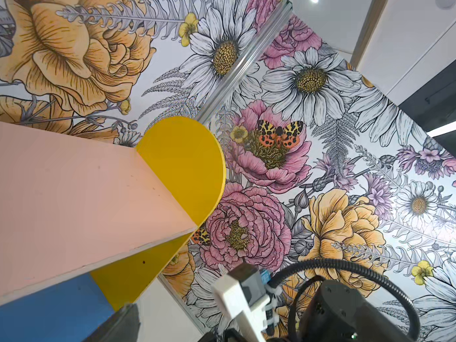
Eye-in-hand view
Q: How far must the end effector move forward until its tips are level with the pink board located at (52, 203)?
[A] 0.14 m
[B] 0.64 m
[C] 0.30 m
A: A
